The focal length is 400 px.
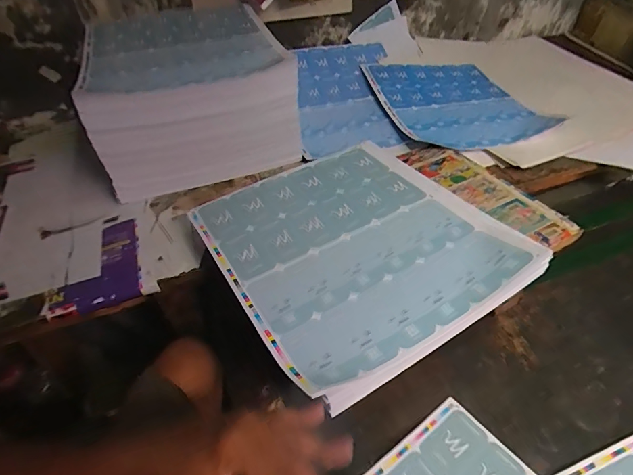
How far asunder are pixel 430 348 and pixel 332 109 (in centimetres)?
65.3

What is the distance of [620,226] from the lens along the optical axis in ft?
2.669

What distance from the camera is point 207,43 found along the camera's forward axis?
2.642 feet

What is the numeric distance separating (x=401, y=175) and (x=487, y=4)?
2.682ft

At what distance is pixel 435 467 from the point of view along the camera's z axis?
503 mm

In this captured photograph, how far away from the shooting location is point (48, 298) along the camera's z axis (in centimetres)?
61.6

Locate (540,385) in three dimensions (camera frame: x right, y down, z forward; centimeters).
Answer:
(33.0, 21.7, 58.9)

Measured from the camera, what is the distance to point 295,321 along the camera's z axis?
0.484 metres

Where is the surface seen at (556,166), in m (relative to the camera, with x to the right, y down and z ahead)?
(0.477, -0.140, 0.794)

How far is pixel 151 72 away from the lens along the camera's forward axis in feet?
2.374

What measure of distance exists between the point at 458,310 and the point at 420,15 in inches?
37.58

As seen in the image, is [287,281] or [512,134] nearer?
[287,281]

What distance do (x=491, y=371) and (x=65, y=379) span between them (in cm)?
127.4

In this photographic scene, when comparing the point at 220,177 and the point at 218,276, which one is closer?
the point at 218,276

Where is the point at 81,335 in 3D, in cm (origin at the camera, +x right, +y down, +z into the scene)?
(-70.1, 29.3, 119.4)

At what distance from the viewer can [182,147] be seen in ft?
2.446

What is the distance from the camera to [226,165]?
0.791m

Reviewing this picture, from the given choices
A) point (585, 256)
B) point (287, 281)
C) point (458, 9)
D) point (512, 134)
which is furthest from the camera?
point (458, 9)

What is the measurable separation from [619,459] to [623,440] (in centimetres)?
2.9

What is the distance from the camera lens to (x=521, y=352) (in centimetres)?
62.7

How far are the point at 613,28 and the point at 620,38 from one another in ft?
0.125

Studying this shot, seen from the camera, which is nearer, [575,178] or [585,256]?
[585,256]

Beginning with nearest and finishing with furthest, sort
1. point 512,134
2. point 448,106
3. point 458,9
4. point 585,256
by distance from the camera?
point 585,256
point 512,134
point 448,106
point 458,9
